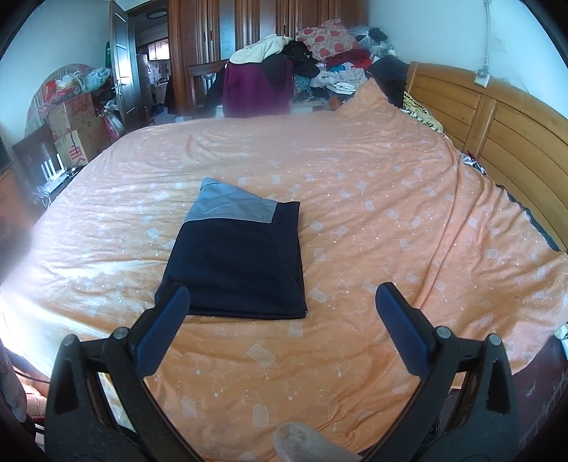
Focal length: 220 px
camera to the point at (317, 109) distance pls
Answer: 136.3 centimeters
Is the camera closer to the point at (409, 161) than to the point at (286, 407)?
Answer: No
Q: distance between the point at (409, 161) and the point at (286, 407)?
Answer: 75.9 centimeters
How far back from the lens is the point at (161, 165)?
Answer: 73.8 centimeters
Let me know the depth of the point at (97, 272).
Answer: 37.2 centimeters
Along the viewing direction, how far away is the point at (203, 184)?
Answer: 59.1 centimeters
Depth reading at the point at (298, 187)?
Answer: 61.4 centimeters
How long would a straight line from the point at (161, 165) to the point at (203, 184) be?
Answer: 31.0 centimeters
